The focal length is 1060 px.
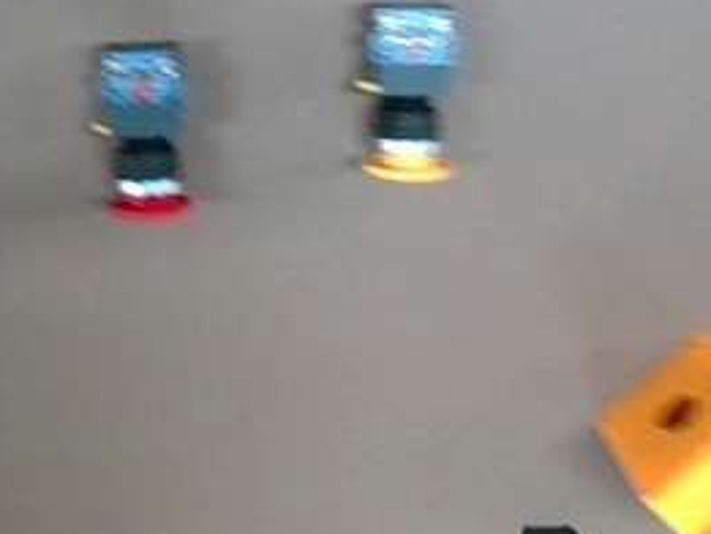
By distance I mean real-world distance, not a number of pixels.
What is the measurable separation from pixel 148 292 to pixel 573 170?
8.35 inches

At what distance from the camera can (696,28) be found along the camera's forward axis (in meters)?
0.486

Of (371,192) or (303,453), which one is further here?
(303,453)

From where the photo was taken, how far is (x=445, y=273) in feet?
1.710

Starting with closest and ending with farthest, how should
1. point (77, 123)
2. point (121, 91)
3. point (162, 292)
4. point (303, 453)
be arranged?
1. point (121, 91)
2. point (77, 123)
3. point (162, 292)
4. point (303, 453)

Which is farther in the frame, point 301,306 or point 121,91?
point 301,306

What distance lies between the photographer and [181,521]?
0.560 m

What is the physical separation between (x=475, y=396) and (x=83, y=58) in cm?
25.6

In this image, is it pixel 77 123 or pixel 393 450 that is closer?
pixel 77 123

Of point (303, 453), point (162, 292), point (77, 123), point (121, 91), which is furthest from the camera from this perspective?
point (303, 453)

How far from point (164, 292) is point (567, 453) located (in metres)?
0.225

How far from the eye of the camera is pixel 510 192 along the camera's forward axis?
0.508 meters

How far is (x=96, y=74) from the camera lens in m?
0.469

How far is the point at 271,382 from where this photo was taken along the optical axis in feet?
1.755

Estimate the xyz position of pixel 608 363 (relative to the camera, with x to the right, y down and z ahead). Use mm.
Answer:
(126, 48, 547)

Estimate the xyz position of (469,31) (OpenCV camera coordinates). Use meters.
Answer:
(0.052, -0.107, 0.477)

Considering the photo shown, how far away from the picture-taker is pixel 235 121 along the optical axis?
1.585ft

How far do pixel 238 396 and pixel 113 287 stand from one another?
0.085 metres

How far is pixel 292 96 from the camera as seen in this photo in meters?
0.481

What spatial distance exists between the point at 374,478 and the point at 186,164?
0.194 m

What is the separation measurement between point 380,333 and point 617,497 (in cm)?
16.0

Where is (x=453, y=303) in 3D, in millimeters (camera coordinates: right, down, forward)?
(47, 17, 527)

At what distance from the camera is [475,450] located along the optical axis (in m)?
0.560
